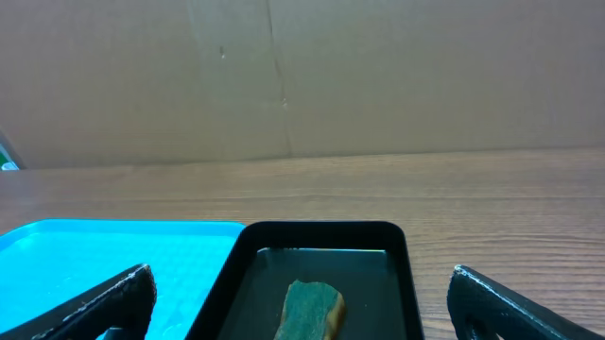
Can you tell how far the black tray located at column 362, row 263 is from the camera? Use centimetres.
34.7
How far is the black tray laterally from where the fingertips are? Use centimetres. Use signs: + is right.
7.0
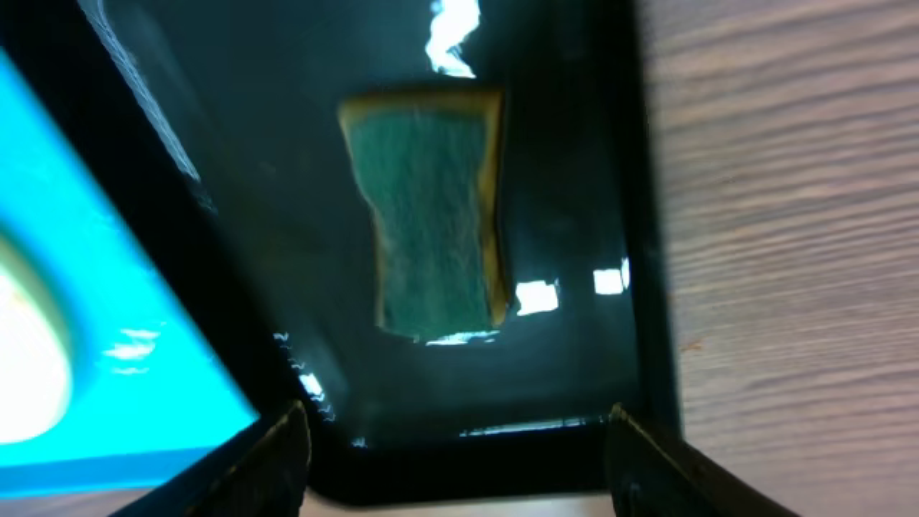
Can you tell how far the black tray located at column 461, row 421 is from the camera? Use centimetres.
25.4
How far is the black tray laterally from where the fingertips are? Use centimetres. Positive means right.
0.3
